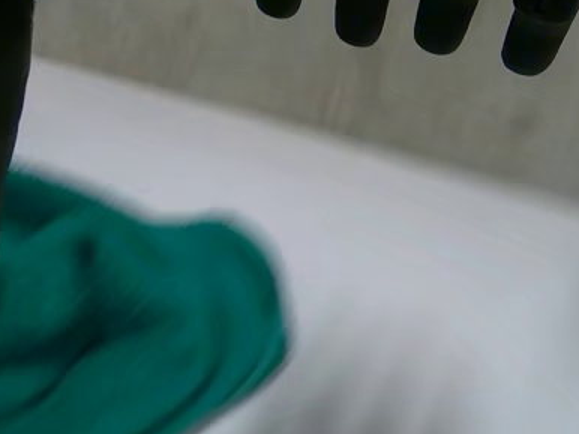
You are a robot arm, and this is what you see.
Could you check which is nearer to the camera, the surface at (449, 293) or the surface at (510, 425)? surface at (510, 425)
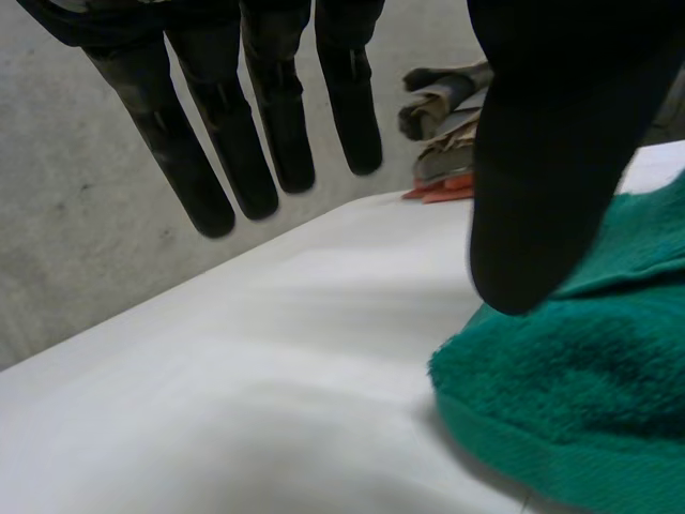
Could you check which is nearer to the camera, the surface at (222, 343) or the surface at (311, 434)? surface at (311, 434)
